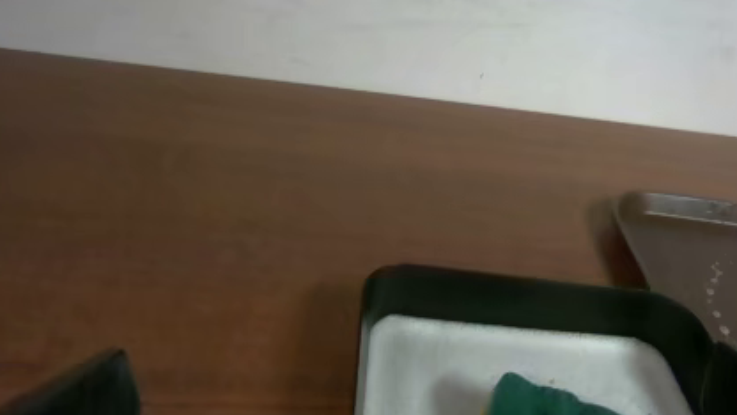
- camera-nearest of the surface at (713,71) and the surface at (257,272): surface at (257,272)
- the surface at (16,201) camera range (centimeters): 40.4
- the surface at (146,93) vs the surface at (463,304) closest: surface at (463,304)
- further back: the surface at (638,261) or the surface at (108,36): surface at (108,36)
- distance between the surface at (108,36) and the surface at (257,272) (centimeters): 37.1
